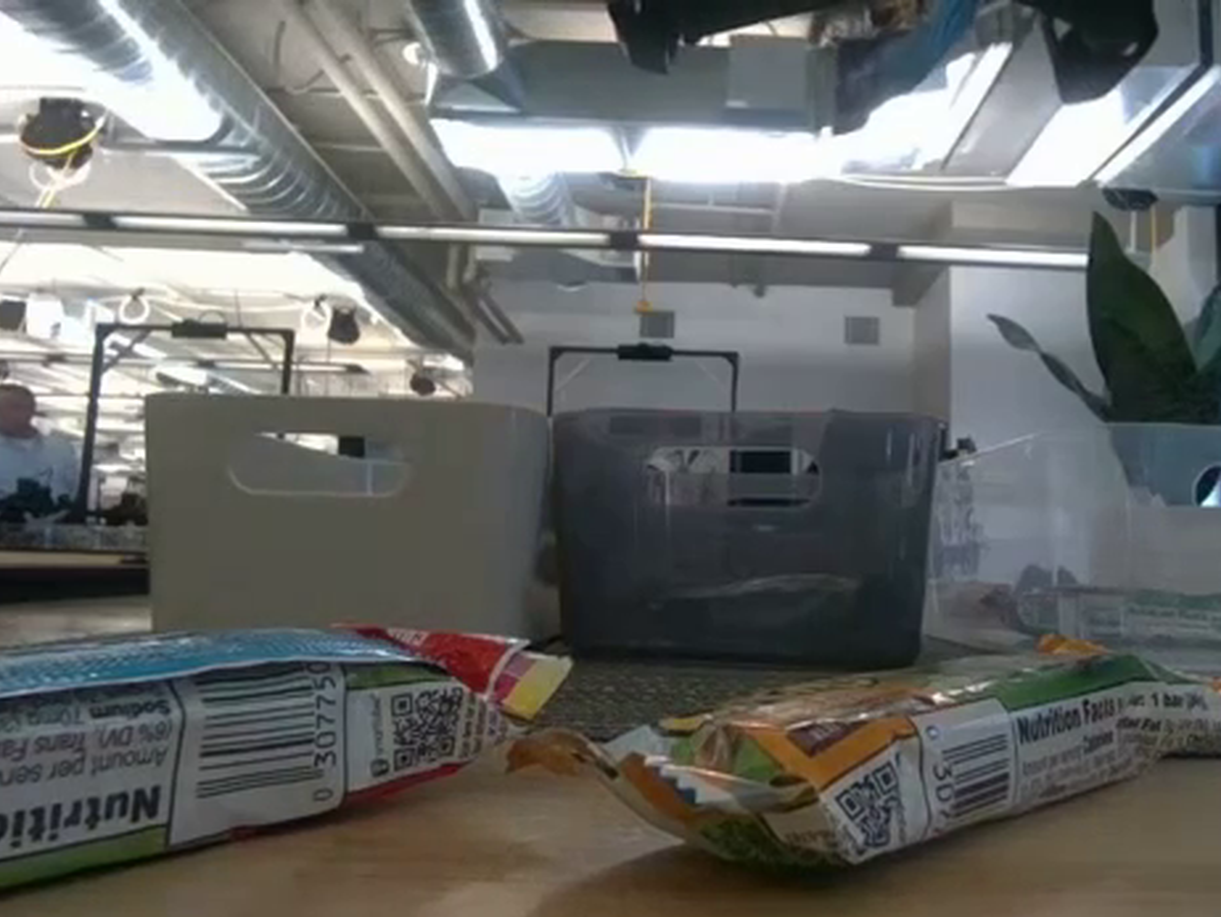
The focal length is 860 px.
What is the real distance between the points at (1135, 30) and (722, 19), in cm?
13.8
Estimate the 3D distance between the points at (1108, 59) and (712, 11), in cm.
13.9
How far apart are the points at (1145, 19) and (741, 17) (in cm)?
14.3
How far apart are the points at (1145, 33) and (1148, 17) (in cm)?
1.0
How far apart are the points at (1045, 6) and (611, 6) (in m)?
0.16
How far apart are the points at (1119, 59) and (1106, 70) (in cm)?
0.7
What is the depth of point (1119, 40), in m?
0.28
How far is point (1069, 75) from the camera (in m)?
0.31
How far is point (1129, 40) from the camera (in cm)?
28.0
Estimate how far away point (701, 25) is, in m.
0.25
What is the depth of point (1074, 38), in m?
0.31
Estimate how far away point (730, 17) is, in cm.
24.5
